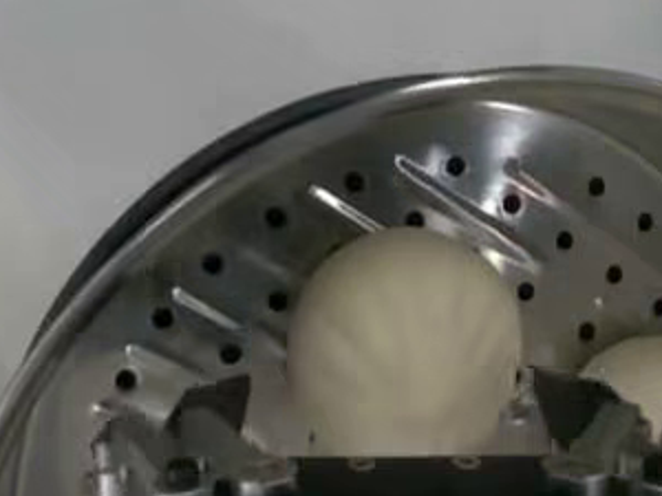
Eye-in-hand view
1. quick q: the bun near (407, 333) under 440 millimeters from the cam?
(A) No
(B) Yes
(B)
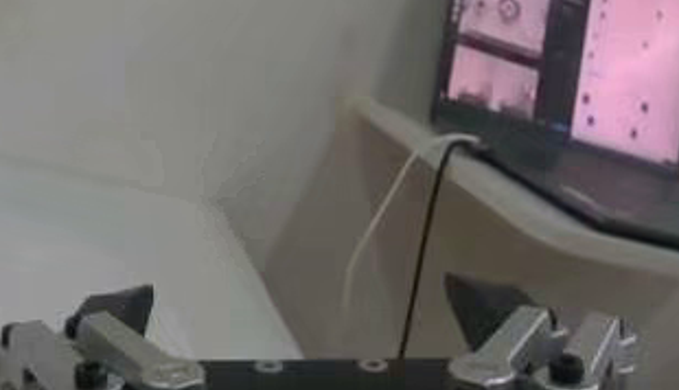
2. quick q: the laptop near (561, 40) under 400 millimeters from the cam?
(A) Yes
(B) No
(B)
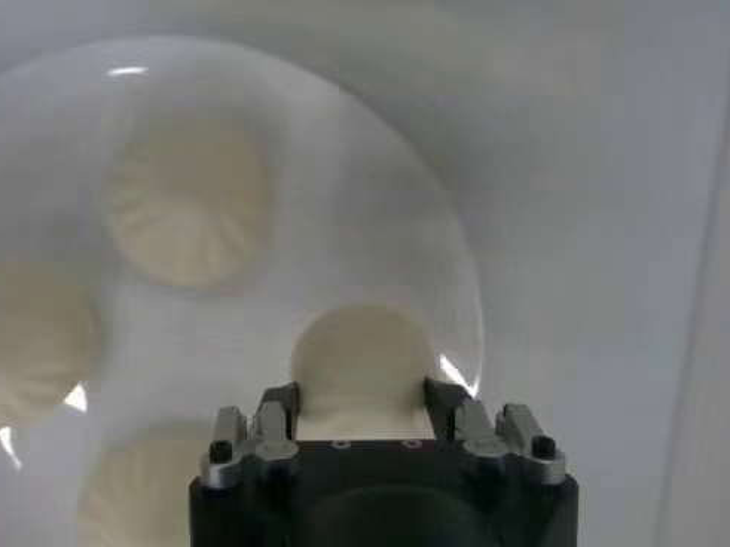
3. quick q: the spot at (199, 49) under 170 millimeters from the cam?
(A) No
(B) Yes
(A)
